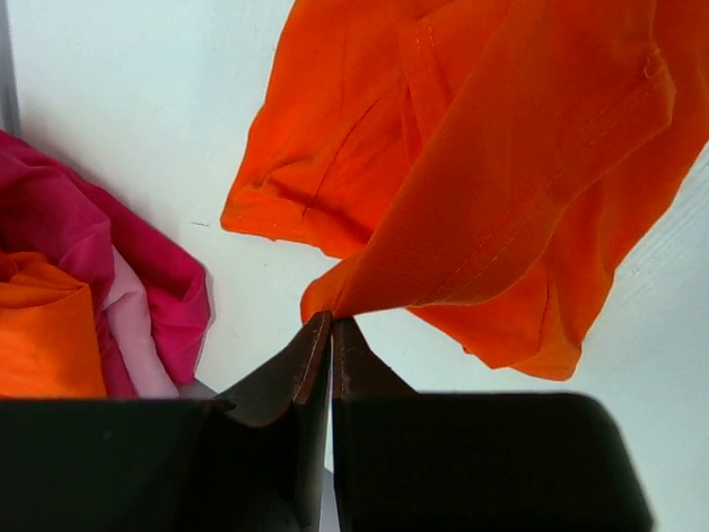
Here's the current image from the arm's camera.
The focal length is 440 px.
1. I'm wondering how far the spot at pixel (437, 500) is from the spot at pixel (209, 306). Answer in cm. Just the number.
37.7
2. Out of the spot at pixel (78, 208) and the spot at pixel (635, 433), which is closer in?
spot at pixel (635, 433)
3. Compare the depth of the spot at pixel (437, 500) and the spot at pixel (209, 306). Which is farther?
spot at pixel (209, 306)
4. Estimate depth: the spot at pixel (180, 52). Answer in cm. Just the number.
27.4
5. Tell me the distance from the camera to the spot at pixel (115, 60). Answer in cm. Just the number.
29.6
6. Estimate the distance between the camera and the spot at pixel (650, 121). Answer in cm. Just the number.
16.5
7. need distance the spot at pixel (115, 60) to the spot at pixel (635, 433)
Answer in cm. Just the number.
41.9
